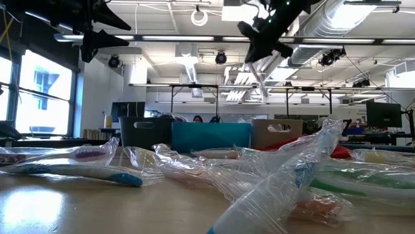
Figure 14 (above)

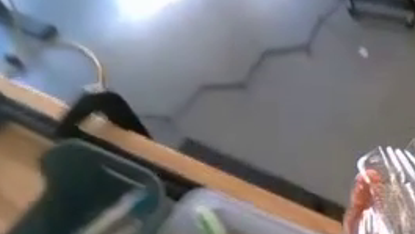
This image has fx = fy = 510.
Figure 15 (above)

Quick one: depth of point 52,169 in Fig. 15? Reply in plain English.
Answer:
Close to 1.5 feet.
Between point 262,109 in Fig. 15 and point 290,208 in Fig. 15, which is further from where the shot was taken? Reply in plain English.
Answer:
Point 262,109 in Fig. 15 is further away.
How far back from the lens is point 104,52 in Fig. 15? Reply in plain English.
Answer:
About 7.4 feet.
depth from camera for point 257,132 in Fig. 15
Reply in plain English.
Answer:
I'd say 5.5 feet.
